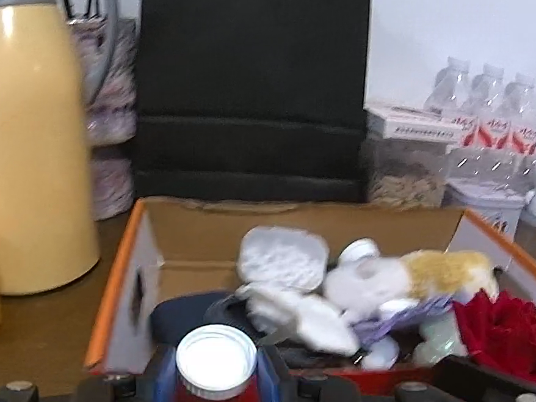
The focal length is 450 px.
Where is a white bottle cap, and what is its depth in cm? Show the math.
Position in the image: (216, 361)
Edges: (216, 324), (216, 401)
Size in pixels = 401 − 324 = 77 px
True size ≈ 2.7 cm
Distance = focal length × true size ÷ size in pixels = 450 × 2.7 ÷ 77 = 15.8 cm
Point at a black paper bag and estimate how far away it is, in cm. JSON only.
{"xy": [253, 71], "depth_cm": 46.4}
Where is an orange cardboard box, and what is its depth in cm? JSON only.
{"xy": [118, 297], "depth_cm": 26.7}
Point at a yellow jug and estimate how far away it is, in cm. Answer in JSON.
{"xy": [18, 151], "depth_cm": 33.4}
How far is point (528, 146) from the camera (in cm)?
53.5
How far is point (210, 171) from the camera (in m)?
0.510
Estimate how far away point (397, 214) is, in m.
0.412
